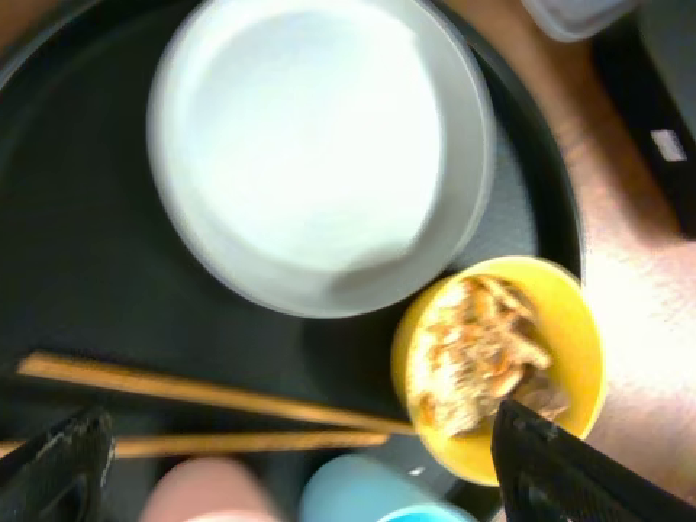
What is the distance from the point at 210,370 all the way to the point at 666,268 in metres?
0.323

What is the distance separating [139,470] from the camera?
0.238m

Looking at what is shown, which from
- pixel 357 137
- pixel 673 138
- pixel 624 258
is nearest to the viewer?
pixel 357 137

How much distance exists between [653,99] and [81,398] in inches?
14.77

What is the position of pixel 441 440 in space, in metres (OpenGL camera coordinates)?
(0.052, -0.100, -0.268)

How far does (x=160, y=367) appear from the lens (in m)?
0.242

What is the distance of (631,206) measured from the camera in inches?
13.57

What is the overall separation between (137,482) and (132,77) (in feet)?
0.698

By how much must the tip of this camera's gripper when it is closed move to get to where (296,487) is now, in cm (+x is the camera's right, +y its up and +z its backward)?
(-2.0, -9.5, -17.1)

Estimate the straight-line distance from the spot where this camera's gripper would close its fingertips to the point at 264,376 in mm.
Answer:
172

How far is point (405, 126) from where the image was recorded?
11.15 inches

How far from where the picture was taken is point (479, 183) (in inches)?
10.98

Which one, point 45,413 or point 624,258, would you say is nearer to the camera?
point 45,413

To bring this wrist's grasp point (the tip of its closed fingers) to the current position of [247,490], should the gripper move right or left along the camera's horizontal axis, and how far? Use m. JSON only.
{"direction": "left", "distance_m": 0.037}

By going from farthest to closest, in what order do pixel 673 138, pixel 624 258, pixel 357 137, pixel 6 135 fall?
pixel 624 258 → pixel 673 138 → pixel 357 137 → pixel 6 135

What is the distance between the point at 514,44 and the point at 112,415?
0.328 meters

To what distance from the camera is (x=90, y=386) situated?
22.9 centimetres

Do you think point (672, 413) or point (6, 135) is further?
point (672, 413)

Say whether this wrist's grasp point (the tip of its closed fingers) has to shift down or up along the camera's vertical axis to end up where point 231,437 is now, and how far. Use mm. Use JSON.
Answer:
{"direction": "down", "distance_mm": 62}

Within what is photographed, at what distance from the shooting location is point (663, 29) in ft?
1.147

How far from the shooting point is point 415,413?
24.7 centimetres

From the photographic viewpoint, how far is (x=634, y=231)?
0.346 meters

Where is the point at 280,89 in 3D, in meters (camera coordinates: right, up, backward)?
(-0.038, 0.095, -0.258)

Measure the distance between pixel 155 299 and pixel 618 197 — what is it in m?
0.311

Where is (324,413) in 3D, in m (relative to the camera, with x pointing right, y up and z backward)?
(-0.014, -0.086, -0.265)

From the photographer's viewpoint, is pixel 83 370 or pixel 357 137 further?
pixel 357 137

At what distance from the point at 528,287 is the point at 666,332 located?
146 millimetres
